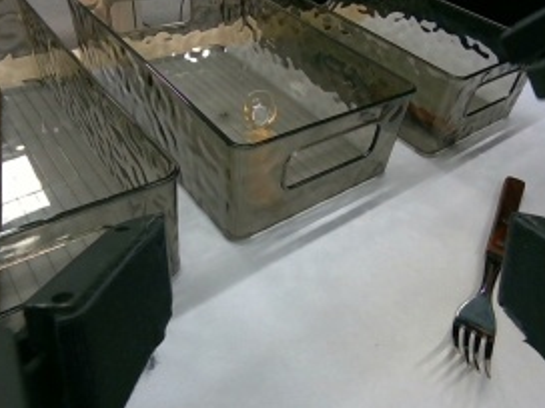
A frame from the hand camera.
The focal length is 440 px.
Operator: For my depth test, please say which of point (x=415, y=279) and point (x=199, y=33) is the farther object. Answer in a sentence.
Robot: From the camera's viewpoint, the farther of point (x=415, y=279) and point (x=199, y=33) is point (x=199, y=33).
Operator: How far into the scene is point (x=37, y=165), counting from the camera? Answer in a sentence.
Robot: Measured from the camera, point (x=37, y=165) is 31.5 centimeters away.
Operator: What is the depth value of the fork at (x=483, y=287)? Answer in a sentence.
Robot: The range from the camera to the fork at (x=483, y=287) is 26.4 centimeters.
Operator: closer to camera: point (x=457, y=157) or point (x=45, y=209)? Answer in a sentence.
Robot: In this photo, of point (x=457, y=157) and point (x=45, y=209), the one closer to the camera is point (x=45, y=209).
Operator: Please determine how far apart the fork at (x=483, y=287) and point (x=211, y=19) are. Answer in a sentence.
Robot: The real-world distance between the fork at (x=483, y=287) and point (x=211, y=19) is approximately 37.4 centimeters.
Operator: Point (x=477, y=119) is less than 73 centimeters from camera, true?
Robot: Yes
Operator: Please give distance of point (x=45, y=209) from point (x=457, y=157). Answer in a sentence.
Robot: From point (x=45, y=209) to point (x=457, y=157) it is 32.6 centimeters.
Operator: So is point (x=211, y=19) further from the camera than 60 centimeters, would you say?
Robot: No
